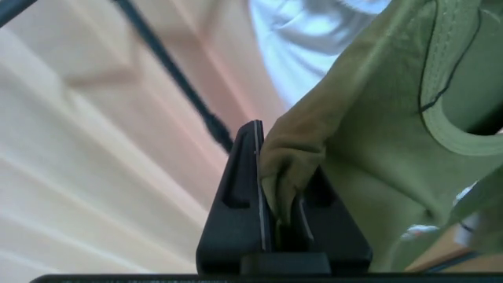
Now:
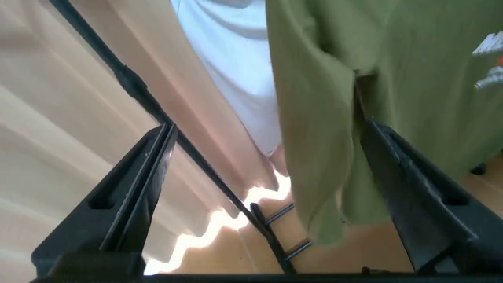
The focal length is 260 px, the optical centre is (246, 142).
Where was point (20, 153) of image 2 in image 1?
[109, 169]
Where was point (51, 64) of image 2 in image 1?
[144, 96]
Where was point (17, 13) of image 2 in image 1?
[125, 54]
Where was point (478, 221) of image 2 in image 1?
on the gripper
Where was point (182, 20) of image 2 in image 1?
[267, 62]
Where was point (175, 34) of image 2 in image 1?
[257, 72]
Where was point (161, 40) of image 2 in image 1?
[242, 76]
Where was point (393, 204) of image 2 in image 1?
on the gripper
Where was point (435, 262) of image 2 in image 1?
on the gripper
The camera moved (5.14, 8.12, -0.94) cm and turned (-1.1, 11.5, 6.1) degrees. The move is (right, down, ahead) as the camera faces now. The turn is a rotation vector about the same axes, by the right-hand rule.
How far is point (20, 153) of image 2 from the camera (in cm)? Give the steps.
Match in image 1: (109, 169)
Lens distortion: small
With the camera's turn undone = (109, 169) rotated by (1.1, -11.5, -6.1) degrees = (38, 187)
Parallax in y = 187 - 153 = 34 px
Pixels from centre = 187 - 142 = 45 px
Depth = (focal length * move down - pixels from centre * move ahead) / parallax = (260 * 8.12 - 45 * (-0.94)) / 34 = (2111.2 - (-42.3)) / 34 = 2153.5 / 34 = 63.3 cm
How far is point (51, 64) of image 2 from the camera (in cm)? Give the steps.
Match in image 1: (144, 96)
Lens distortion: small
With the camera's turn undone = (144, 96) rotated by (1.1, -11.5, -6.1) degrees = (72, 101)
Parallax in y = 101 - 64 = 37 px
Pixels from centre = 101 - 142 = -41 px
Depth = (focal length * move down - pixels from centre * move ahead) / parallax = (260 * 8.12 - (-41) * (-0.94)) / 37 = (2111.2 - 38.54) / 37 = 2072.66 / 37 = 56.0 cm
